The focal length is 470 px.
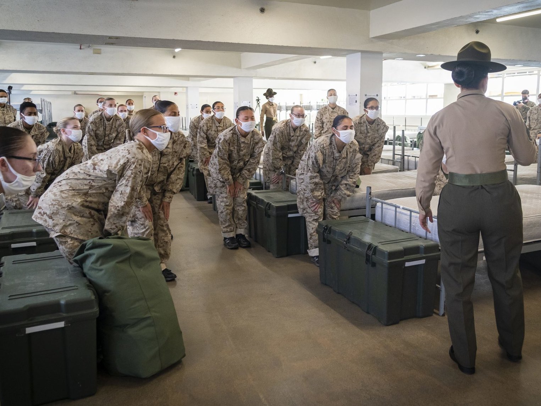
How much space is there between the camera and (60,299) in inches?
99.3

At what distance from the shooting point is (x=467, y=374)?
279 centimetres

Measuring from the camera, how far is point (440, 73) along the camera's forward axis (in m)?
15.6

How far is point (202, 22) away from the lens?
6659mm

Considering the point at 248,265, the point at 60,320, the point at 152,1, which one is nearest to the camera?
the point at 60,320

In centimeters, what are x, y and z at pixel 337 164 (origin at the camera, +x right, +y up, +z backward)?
(69, 40, -477)

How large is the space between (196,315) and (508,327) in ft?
7.47

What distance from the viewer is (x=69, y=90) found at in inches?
997

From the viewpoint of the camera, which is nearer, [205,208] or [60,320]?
[60,320]

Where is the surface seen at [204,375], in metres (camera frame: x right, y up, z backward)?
(-0.40, -1.05, -2.87)

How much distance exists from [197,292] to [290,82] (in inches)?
692

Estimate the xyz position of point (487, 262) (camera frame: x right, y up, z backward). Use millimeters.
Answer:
(1315, -358, -2800)

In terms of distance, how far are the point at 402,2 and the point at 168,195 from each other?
4831mm

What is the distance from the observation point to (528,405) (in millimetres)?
2471

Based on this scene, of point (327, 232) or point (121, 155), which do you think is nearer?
point (121, 155)

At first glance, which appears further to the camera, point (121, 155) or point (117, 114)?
point (117, 114)

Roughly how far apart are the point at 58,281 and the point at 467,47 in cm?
278

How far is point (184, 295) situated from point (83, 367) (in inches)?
65.0

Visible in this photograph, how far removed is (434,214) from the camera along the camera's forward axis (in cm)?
391

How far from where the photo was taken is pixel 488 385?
8.73 feet

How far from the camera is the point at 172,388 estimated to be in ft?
8.98

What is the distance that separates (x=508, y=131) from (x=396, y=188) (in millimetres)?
2862

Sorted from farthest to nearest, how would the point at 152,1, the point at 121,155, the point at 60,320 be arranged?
the point at 152,1, the point at 121,155, the point at 60,320
